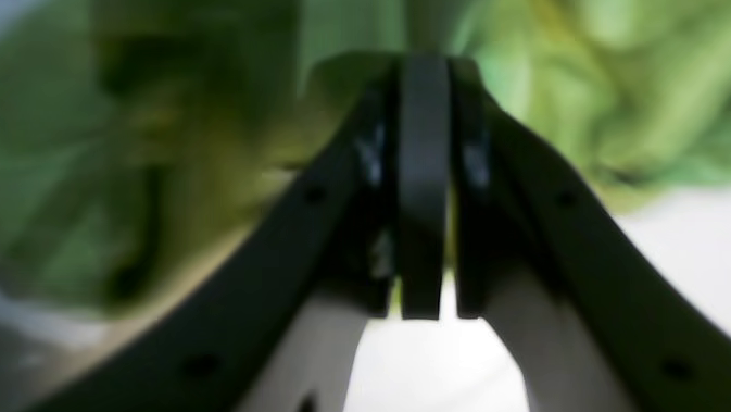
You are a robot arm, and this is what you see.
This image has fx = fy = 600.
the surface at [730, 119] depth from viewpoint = 15 centimeters
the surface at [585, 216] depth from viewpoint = 8 centimeters
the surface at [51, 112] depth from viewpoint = 15 centimeters
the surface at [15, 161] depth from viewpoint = 15 centimeters
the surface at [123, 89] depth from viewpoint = 14 centimeters
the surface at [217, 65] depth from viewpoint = 14 centimeters
